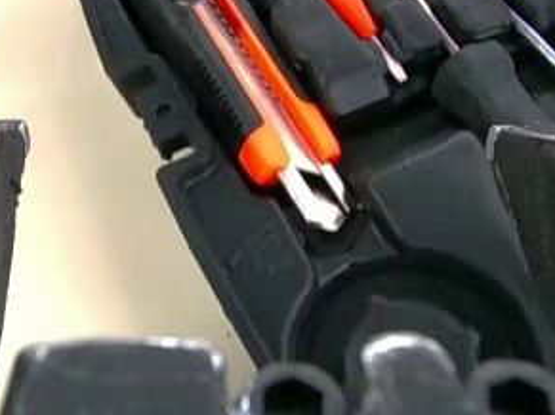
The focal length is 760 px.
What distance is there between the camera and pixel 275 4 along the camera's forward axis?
0.243 metres

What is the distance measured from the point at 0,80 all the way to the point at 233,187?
10.8cm

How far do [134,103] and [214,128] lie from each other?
2.6 centimetres

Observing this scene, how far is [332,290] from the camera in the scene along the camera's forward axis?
20.1 centimetres

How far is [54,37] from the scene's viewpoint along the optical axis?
27.0 centimetres

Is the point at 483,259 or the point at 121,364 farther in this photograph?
the point at 483,259

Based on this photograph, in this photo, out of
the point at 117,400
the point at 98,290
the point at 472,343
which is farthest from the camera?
the point at 98,290

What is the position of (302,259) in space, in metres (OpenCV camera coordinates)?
(0.006, 0.013, 0.201)

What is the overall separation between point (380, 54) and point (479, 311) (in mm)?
83

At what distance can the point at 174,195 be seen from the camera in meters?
0.204

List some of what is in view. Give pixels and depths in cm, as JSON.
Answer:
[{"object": "utility knife", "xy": [250, 84], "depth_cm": 21.9}]

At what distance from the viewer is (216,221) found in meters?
0.203

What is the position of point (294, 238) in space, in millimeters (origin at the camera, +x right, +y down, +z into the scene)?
(4, 8, 204)

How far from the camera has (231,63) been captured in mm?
222

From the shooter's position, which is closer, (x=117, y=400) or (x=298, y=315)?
(x=117, y=400)

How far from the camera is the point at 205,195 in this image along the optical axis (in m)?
0.207

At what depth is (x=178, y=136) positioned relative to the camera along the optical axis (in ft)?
0.696

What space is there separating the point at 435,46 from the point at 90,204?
0.385 ft
